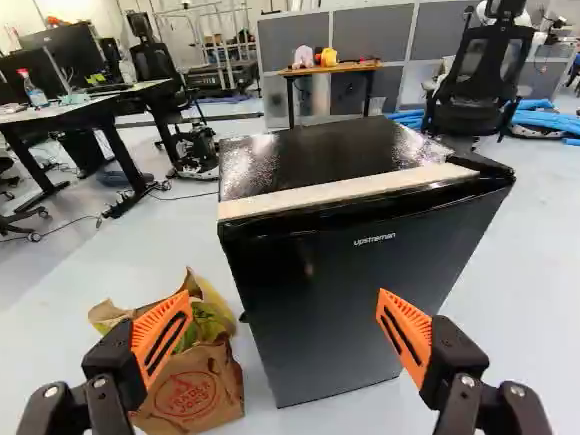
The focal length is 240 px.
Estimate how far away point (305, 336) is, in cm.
52.9
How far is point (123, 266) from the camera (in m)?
1.429
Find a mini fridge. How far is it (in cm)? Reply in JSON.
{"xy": [339, 210], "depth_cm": 33.8}
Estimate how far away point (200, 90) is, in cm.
496.4
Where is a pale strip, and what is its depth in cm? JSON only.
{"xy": [350, 189], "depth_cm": 36.6}
